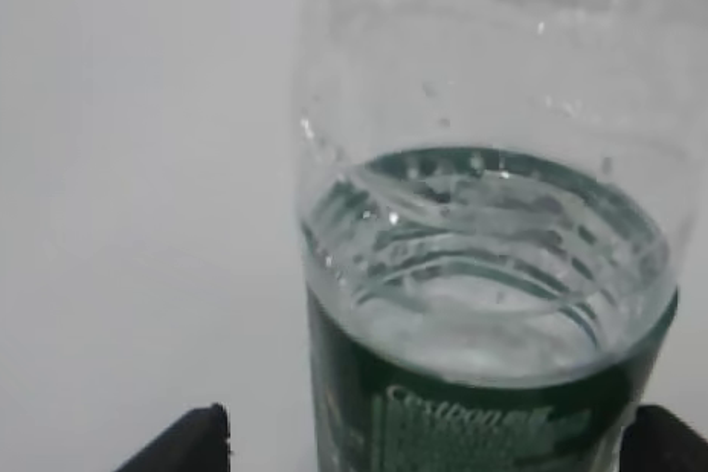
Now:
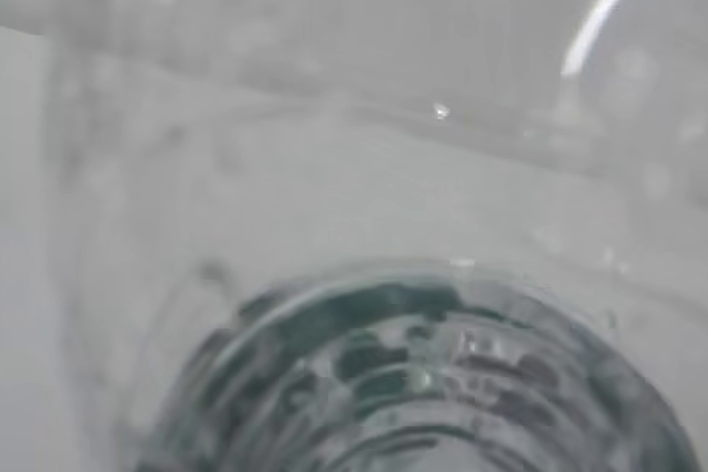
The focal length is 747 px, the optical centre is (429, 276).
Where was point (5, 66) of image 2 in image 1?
out of view
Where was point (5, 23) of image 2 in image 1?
out of view
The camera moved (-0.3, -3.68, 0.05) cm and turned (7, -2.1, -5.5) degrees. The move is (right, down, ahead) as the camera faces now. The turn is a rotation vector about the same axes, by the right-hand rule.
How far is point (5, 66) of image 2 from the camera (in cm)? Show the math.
Same point in image 1: out of view, so can't triangulate
Depth by eye ~ 44.9 cm
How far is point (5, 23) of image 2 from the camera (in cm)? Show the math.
Same point in image 1: out of view, so can't triangulate
Depth by eye ~ 50.3 cm
